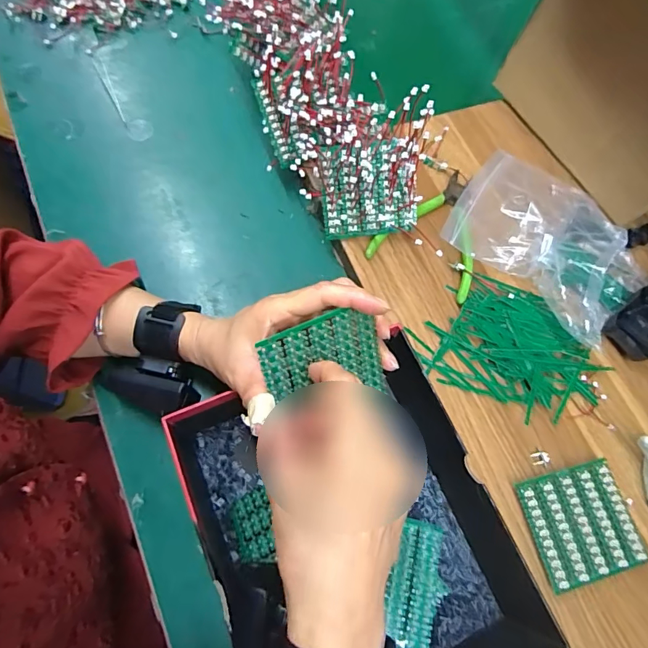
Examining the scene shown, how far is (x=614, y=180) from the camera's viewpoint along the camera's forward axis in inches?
17.77

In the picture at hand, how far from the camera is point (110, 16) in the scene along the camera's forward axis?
529mm

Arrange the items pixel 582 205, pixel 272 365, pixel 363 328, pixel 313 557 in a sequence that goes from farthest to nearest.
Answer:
pixel 582 205
pixel 363 328
pixel 272 365
pixel 313 557

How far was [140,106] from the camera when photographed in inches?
19.77

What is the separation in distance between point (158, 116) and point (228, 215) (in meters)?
0.153

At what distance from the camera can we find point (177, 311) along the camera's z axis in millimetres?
339

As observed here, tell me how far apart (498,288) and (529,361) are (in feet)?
0.254

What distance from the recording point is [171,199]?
18.13 inches

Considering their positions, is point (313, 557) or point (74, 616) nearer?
point (313, 557)

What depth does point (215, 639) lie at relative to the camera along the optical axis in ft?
1.086

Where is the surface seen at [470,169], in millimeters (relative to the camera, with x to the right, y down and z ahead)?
(161, -169, 484)

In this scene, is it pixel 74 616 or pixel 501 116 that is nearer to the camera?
pixel 74 616

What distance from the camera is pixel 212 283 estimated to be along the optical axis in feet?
1.427

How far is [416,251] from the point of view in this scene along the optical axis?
1.430ft

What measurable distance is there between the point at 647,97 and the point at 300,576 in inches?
19.65

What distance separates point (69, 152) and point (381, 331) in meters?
0.391

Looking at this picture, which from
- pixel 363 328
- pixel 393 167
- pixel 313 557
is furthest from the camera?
pixel 393 167

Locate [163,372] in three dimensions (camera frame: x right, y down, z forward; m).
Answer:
(-0.128, 0.039, 0.349)

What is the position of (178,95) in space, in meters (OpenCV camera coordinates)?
(-0.168, -0.263, 0.514)

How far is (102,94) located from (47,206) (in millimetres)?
156

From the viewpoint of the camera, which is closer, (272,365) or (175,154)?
(272,365)

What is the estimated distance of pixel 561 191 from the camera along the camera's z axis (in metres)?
0.462

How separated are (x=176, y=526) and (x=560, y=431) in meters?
0.335
